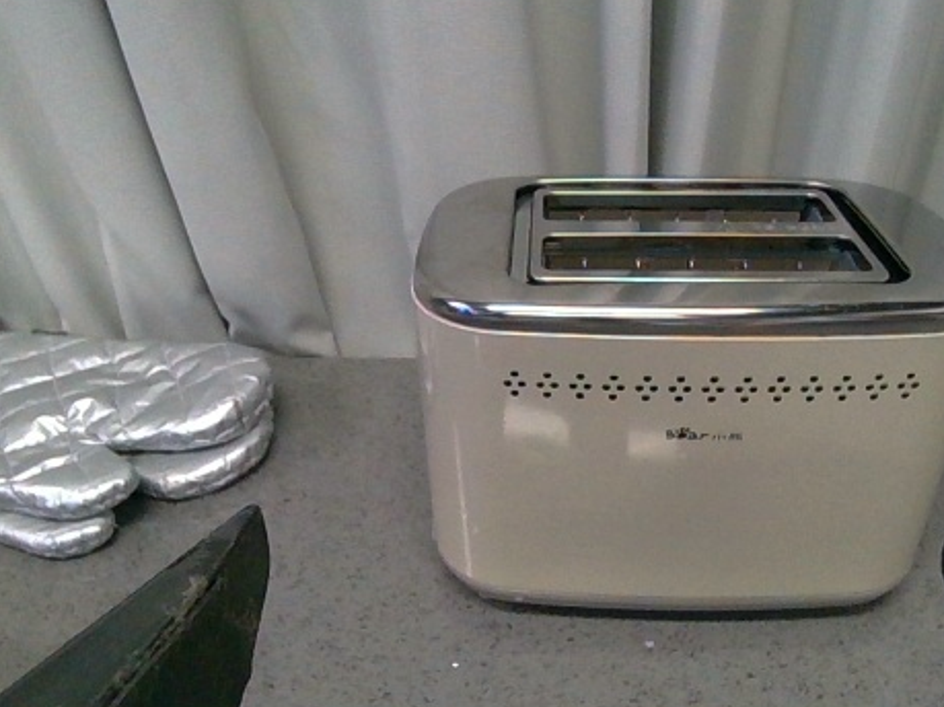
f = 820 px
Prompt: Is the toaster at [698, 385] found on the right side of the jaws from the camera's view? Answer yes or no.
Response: yes

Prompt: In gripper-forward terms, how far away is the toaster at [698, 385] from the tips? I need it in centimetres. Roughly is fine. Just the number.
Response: 20

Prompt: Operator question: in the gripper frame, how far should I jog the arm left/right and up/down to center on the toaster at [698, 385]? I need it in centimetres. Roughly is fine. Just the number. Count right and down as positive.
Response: (6, 11)

